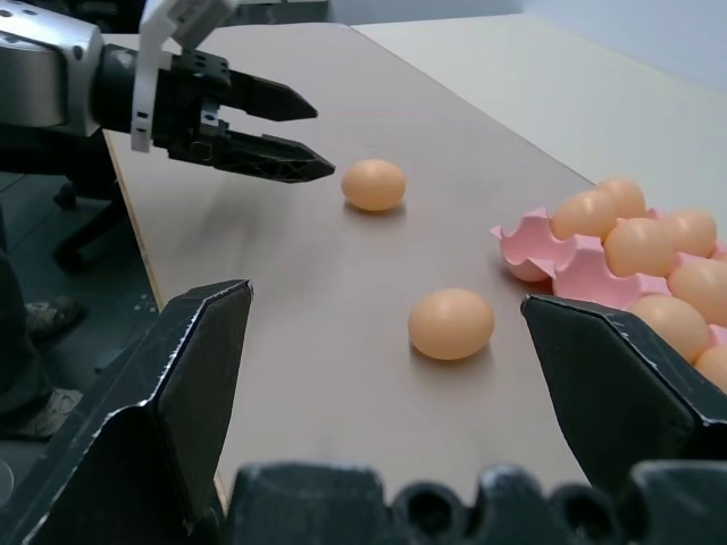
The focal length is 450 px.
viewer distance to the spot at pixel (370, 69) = 58.3 cm
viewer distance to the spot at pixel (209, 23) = 24.6 cm
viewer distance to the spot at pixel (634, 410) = 6.7 cm
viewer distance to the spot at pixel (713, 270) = 25.2 cm
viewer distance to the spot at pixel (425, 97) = 52.6 cm
